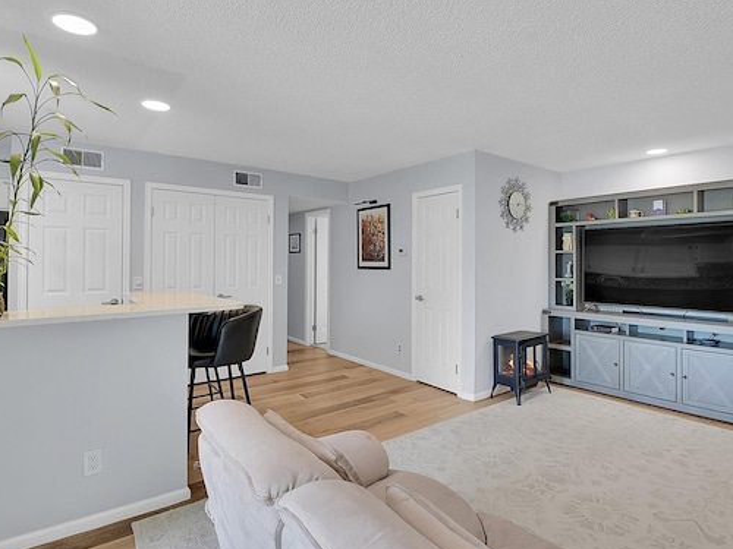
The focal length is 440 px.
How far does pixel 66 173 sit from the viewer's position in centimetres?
409

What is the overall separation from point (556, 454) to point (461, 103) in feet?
8.28

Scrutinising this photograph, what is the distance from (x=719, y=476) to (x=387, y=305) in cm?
336

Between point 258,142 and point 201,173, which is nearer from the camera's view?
point 258,142

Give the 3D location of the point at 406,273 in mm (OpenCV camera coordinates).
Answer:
(471, -24, 5020)

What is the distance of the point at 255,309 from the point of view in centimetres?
301

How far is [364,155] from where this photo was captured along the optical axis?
14.6 feet

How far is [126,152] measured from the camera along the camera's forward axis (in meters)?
4.33

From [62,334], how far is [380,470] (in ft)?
5.41

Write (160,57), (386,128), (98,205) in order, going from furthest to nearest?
(98,205), (386,128), (160,57)

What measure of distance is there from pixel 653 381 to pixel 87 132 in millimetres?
5535

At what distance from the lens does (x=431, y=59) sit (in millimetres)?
2317

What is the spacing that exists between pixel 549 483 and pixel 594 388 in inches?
87.3

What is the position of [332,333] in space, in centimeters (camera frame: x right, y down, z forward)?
(-48, 82, 626)

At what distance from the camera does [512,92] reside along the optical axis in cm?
276

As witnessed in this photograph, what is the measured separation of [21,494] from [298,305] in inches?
202

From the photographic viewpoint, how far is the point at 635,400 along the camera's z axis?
13.7ft

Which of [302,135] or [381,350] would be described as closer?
[302,135]

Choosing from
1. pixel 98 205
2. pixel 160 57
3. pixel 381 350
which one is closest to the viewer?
pixel 160 57

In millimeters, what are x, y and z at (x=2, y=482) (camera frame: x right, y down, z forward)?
(-1646, 939, 2071)

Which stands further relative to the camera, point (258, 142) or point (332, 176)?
point (332, 176)

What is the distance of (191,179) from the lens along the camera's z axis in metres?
4.68

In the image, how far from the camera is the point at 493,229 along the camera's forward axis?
4393 millimetres
